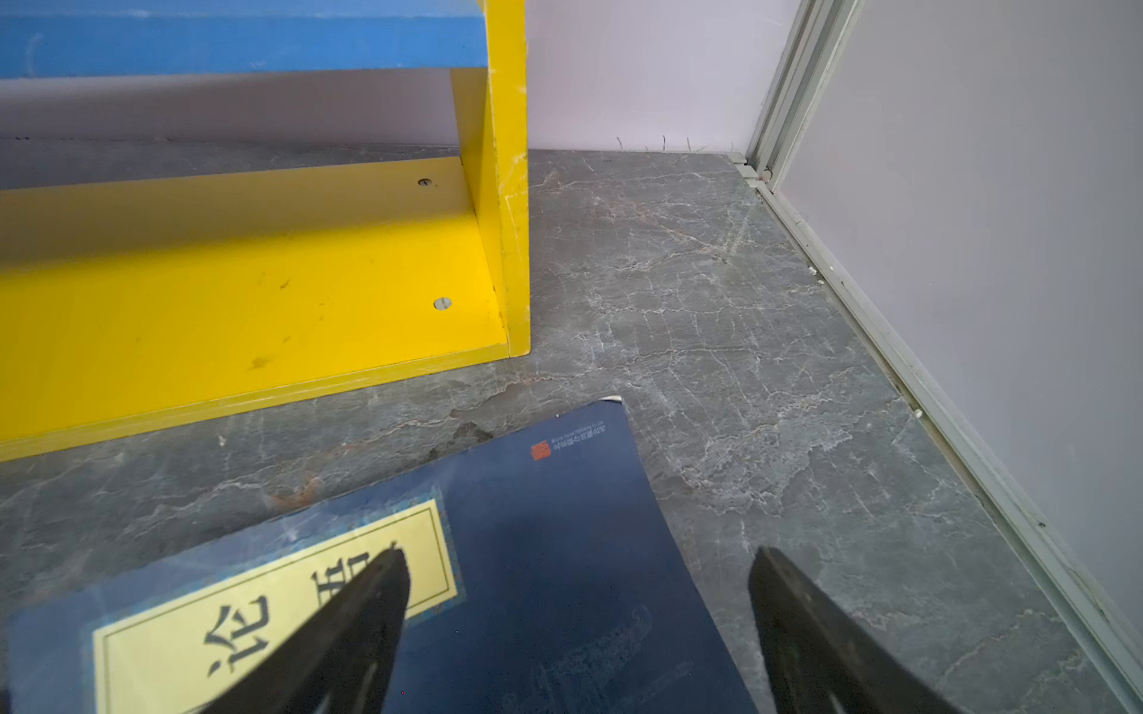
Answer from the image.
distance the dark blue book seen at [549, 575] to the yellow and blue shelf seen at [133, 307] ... 9.8 inches
